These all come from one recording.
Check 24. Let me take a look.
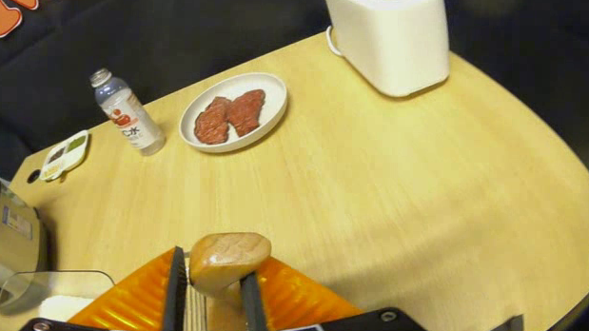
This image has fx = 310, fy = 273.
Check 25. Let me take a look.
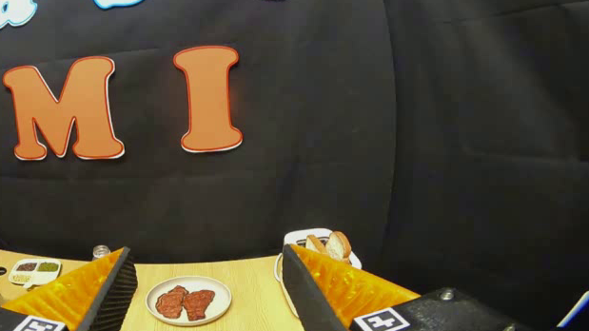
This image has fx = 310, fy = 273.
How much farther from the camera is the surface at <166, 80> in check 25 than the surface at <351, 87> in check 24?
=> 20.3 centimeters
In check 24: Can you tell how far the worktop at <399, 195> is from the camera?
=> 32.0 centimeters
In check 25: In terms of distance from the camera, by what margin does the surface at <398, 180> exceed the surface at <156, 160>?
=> 17.0 centimeters
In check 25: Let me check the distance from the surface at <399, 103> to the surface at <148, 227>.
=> 84.4 centimeters
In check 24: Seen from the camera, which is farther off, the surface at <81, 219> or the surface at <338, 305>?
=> The surface at <81, 219>
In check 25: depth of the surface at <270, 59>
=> 73.9 centimeters
